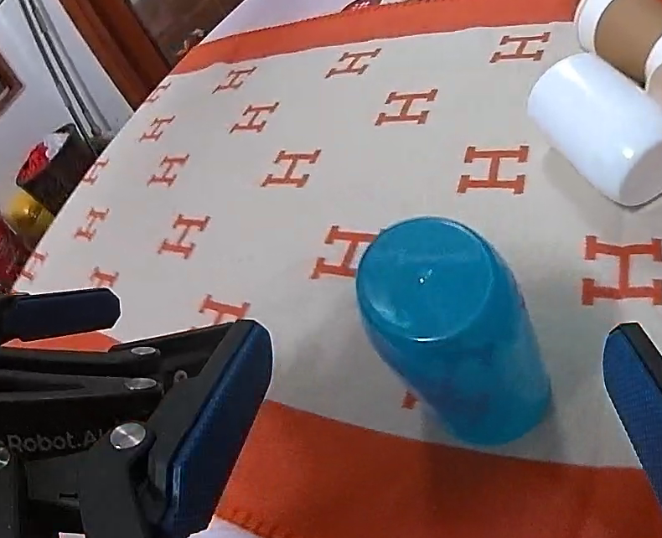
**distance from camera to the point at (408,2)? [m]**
0.544 meters or so.

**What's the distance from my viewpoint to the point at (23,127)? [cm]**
The point at (23,127) sits about 148.2 centimeters away.

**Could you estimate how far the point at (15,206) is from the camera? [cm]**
149.5 centimeters.

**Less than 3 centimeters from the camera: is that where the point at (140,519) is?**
No.

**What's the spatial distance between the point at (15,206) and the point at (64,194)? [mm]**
My estimate is 289 millimeters.

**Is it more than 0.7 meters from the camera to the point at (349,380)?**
No.

